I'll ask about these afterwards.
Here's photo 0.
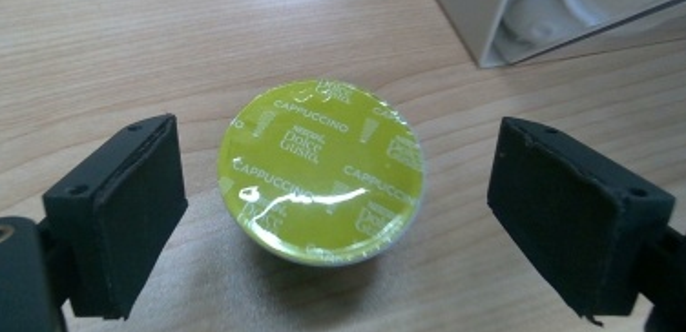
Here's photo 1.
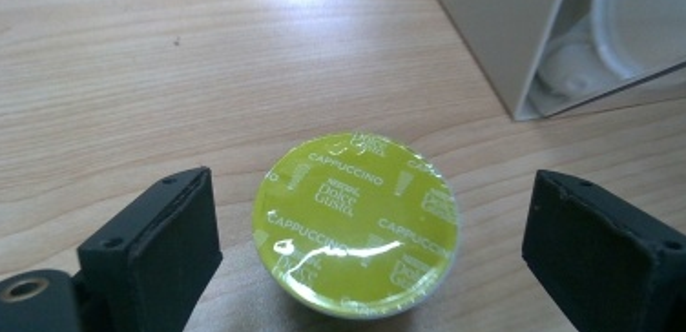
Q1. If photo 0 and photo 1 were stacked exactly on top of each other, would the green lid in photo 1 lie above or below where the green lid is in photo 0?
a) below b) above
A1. a)

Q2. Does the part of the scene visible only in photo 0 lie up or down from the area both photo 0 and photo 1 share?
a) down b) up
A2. a)

